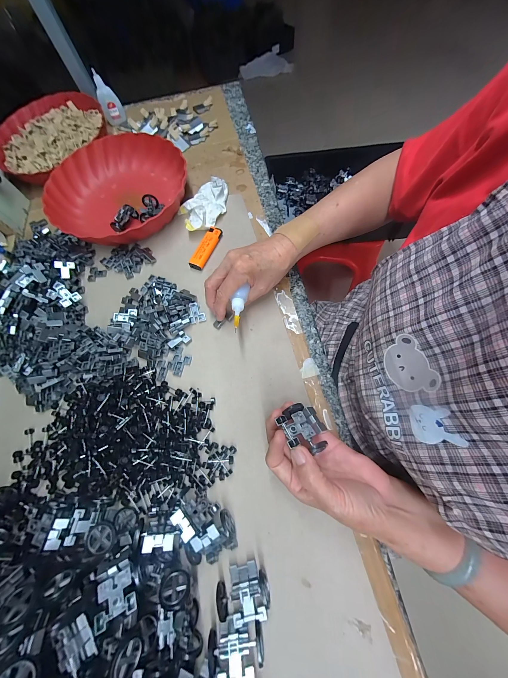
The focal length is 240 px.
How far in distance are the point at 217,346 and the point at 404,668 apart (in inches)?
14.41

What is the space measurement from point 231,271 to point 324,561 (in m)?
0.336

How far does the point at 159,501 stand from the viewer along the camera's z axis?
269 millimetres

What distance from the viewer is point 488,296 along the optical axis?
0.167m

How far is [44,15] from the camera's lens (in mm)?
473

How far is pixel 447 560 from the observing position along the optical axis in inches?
8.07

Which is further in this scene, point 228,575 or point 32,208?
point 32,208

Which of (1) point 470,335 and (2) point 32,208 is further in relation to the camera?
(2) point 32,208

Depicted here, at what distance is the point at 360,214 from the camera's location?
1.071 feet

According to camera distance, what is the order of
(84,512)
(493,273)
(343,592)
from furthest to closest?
(84,512), (343,592), (493,273)

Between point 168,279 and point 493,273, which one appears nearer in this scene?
point 493,273

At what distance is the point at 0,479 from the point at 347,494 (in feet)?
1.335

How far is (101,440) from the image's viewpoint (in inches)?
10.99

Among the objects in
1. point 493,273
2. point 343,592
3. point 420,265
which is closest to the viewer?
point 493,273

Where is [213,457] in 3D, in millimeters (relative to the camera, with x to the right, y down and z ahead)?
(-47, 140, 280)

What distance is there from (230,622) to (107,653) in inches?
4.10

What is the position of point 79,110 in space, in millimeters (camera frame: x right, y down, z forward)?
(-394, -516, 536)

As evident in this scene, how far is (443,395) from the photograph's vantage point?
186 millimetres

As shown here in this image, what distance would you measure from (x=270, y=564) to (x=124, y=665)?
0.441 feet

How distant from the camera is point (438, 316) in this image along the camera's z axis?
0.623ft

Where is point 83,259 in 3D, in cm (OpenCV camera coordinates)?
(-29.1, -13.6, 40.5)

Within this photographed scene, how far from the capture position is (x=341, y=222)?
32.6 centimetres

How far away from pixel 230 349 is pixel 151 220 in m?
0.243
